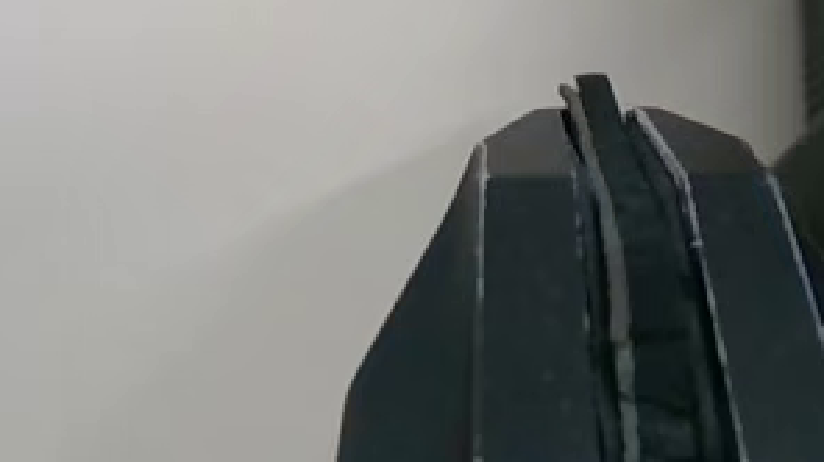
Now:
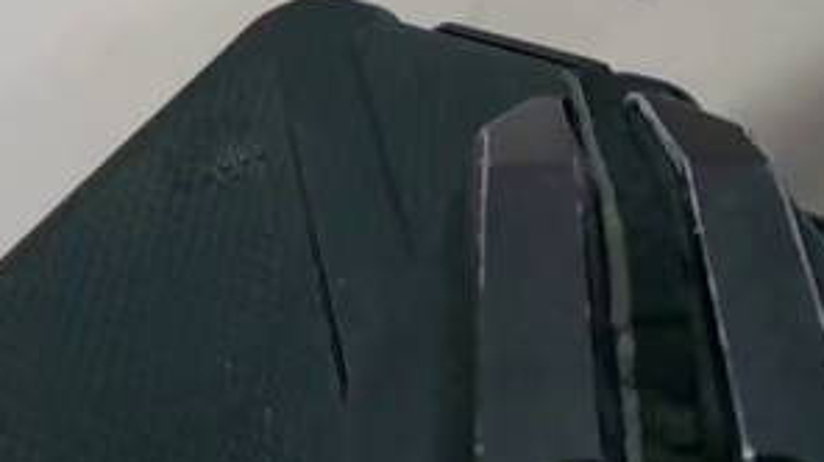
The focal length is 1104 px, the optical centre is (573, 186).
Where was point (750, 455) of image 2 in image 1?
on the gripper
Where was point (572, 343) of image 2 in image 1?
on the gripper
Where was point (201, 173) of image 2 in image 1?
moved
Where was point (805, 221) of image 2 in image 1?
on the gripper
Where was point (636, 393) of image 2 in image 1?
on the gripper
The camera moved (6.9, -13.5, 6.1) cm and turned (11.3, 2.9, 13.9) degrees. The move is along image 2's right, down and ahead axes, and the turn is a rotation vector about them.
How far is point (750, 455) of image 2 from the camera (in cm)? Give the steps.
In image 1: it moves with the camera, so can't triangulate
Estimated depth ≈ 5.8 cm
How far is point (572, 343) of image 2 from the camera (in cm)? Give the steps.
In image 1: it moves with the camera, so can't triangulate
Estimated depth ≈ 6.2 cm
